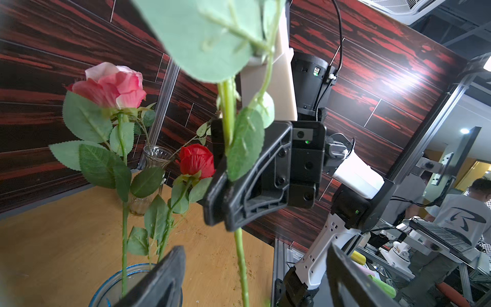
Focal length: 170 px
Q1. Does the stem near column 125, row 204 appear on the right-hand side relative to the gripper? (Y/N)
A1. N

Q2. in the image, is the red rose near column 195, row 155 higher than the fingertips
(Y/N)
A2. Y

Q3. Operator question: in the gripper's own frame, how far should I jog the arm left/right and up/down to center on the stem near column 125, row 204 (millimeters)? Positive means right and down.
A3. (-165, 66)

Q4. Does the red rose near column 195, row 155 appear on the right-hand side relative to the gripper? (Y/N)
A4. N

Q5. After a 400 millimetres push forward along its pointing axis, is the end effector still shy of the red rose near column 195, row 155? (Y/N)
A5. N

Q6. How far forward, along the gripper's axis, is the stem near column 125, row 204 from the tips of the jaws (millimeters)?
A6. 111

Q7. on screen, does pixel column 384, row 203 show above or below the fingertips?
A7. above

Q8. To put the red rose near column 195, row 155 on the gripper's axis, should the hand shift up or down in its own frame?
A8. down

